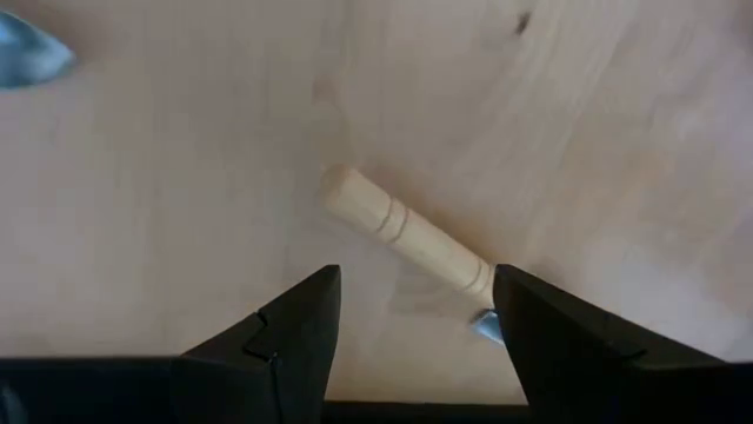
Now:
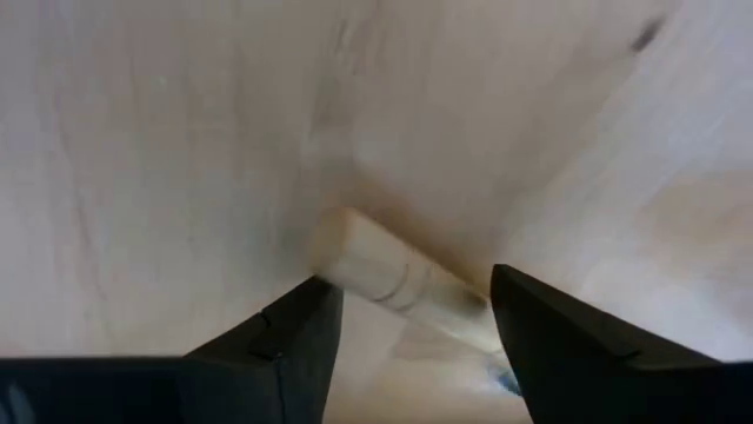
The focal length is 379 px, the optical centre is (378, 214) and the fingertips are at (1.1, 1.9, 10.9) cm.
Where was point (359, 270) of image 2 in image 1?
[355, 209]
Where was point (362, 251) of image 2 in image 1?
[356, 195]
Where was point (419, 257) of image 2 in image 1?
[399, 204]
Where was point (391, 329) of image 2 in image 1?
[387, 276]
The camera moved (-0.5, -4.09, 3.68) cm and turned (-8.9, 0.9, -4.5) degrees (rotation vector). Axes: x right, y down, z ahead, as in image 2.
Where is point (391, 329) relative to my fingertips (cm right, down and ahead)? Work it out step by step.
In image 1: (387, 276)
Lens distortion: small
Corrected for the turn = (387, 276) rotated by (8.9, -0.9, 4.5) degrees = (378, 217)
Shift in y = 217 - 329 = -112 px
Pixels from centre = 217 - 214 = 3 px
Depth = (focal length * move down - pixels from centre * move ahead) / shift = (379 * (-4.09) - 3 * 3.68) / (-112) = (-1550.11 - 11.04) / (-112) = -1561.15 / (-112) = 13.9 cm
Right of the camera = (x - centre x) * depth / focal length = (391 - 378) * 13.9 / 379 = 0.5 cm
Down from the camera = (y - centre y) * depth / focal length = (329 - 214) * 13.9 / 379 = 4.2 cm
Offset = (right, down, depth) - fingertips = (0.5, 4.2, 13.9) - (1.1, 1.9, 10.9) = (-0.6, 2.3, 3.0) cm
Between the fingers? no
